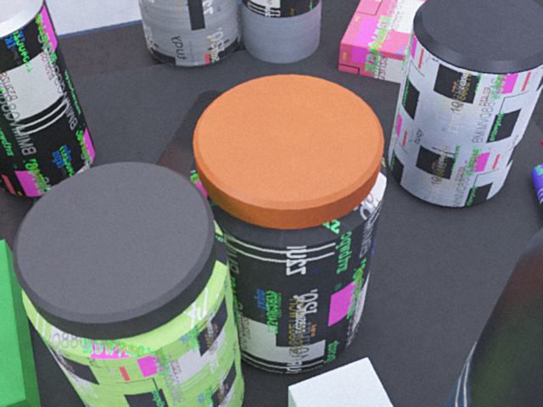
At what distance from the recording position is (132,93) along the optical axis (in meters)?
0.455

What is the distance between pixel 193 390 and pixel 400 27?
325 millimetres

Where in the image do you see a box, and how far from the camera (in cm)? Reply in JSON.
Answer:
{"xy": [378, 39], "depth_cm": 44.9}

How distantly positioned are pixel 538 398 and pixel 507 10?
26.1cm

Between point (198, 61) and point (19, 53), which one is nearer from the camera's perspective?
point (19, 53)

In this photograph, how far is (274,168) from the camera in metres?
0.224

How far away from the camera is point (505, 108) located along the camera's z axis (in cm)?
31.6

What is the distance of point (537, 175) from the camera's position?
382mm

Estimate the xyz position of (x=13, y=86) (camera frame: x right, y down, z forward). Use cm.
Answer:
(-13.5, -6.1, 32.6)

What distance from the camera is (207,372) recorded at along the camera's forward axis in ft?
0.763

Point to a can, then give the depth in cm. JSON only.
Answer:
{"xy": [466, 97], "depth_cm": 31.3}

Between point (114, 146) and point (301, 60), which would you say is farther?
point (301, 60)

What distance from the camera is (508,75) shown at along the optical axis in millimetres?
299

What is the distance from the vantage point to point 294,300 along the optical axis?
0.255m

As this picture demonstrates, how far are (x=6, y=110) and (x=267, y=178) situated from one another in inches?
7.31

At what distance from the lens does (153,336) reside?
19.8 centimetres

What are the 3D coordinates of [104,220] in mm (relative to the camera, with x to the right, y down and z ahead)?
(-56, 6, 207)

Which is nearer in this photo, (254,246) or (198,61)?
(254,246)

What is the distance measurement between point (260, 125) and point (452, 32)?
0.133 metres
